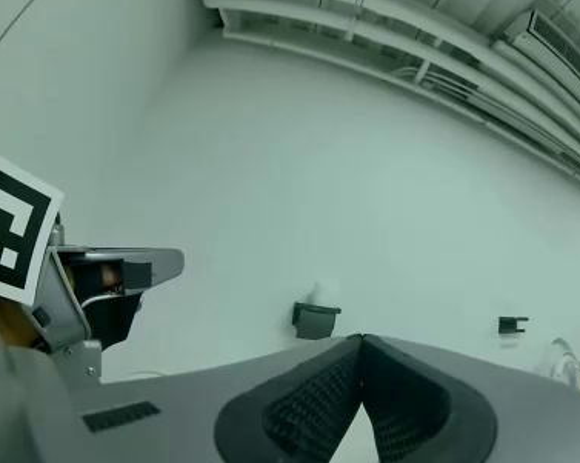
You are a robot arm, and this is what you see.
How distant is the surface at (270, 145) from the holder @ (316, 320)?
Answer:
33.6 in
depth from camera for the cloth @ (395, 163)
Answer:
Cloth not visible
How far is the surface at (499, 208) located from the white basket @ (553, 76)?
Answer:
Can't see any white basket
